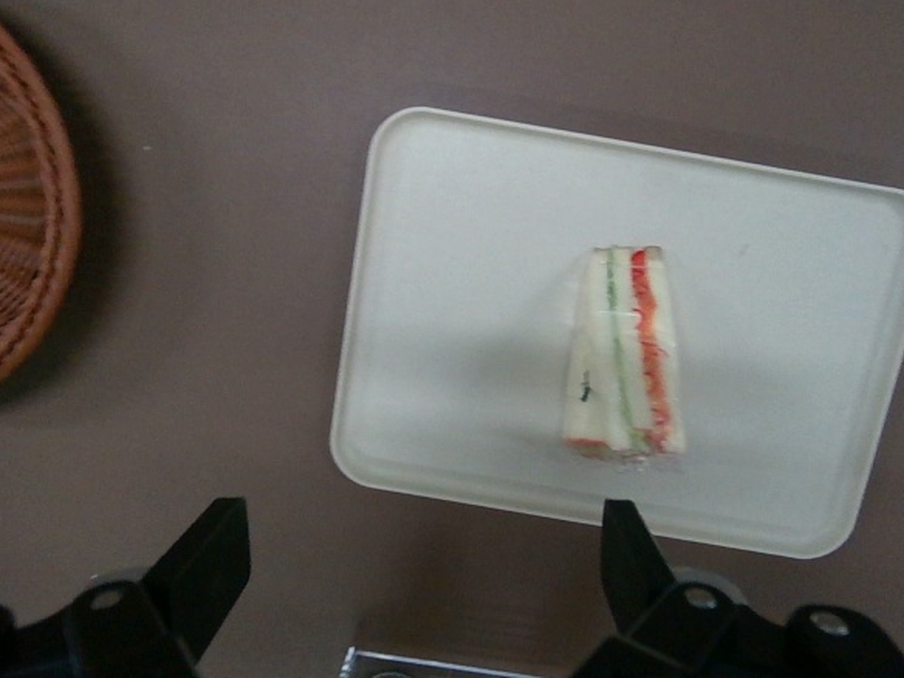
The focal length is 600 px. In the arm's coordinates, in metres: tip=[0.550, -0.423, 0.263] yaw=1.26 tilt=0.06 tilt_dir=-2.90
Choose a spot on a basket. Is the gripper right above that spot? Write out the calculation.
Basket: pixel (28, 220)
Where the gripper would land: (466, 345)
Error right in the image ≈ -0.298 m
Error up in the image ≈ 0.089 m
Image right, in the arm's axes = (cos(yaw), sin(yaw)) = (cos(1.26), sin(1.26)) = (0.306, 0.952)
Image up, in the arm's axes = (-sin(yaw), cos(yaw)) = (-0.952, 0.306)
Move = error right × image right + error up × image up = -0.298 × (0.306, 0.952) + 0.089 × (-0.952, 0.306) = (-0.176, -0.256) m
Goal = tip + move = (0.550, -0.423) + (-0.176, -0.256) = (0.374, -0.679) m
Distance to move = √((-0.176)² + (-0.256)²) = 0.311 m
Lined up (within 0.02 m)? 0.311 ≥ 0.02, so no
